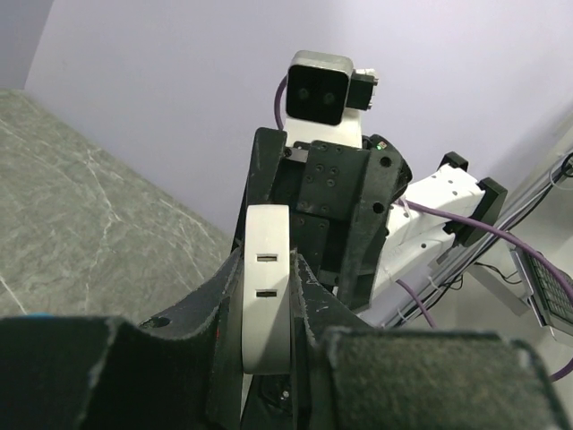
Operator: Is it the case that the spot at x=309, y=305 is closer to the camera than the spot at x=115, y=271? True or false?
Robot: True.
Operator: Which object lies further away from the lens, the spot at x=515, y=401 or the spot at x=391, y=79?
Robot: spot at x=391, y=79
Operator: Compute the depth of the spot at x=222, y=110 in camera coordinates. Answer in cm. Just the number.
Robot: 73.1
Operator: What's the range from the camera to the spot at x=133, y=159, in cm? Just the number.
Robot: 78.9
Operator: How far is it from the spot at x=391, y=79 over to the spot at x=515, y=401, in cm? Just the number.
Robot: 72.4
